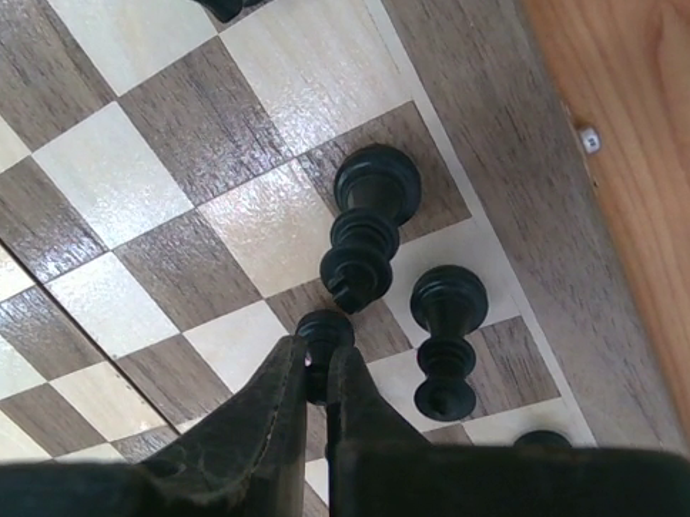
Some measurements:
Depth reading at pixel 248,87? 133 millimeters
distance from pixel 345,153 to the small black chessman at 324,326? 47 millimeters
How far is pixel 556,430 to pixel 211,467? 128 millimeters
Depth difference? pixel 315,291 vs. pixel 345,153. 22 millimeters
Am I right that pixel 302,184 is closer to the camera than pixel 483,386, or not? yes
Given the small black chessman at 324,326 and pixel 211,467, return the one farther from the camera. the small black chessman at 324,326
